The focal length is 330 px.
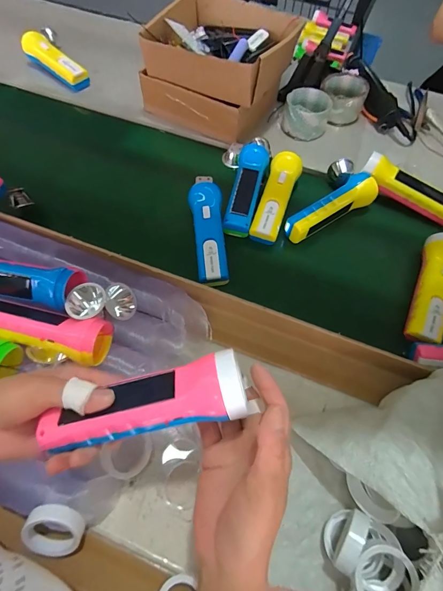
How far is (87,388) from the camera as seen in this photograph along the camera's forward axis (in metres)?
0.25

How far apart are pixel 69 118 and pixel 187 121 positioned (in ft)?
0.83

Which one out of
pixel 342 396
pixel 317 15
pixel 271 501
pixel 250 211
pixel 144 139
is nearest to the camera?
pixel 271 501

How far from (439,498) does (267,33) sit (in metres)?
0.71

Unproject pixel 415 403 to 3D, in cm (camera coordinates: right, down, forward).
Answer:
(19.6, 10.9, 33.7)

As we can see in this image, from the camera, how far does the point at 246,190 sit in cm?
52.9

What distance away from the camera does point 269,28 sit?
61.1cm

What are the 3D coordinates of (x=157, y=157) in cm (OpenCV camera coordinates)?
(-12.2, -26.3, 63.8)

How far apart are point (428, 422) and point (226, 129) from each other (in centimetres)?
52.7

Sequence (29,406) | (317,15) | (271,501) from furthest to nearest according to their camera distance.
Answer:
(317,15) → (29,406) → (271,501)

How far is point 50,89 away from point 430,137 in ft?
2.50

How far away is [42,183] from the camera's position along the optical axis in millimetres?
675

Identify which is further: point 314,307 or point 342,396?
point 314,307

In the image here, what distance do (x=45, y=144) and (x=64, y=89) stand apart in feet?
0.38

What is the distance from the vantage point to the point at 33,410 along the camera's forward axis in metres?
0.26

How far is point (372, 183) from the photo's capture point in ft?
1.74

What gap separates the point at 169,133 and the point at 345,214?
0.36m

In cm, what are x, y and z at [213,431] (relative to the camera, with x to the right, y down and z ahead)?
(-0.7, 11.7, 28.8)

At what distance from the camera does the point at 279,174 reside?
53.5 centimetres

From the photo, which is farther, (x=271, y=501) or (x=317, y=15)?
(x=317, y=15)

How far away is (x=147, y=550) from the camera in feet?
1.12

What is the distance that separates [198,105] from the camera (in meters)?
0.58
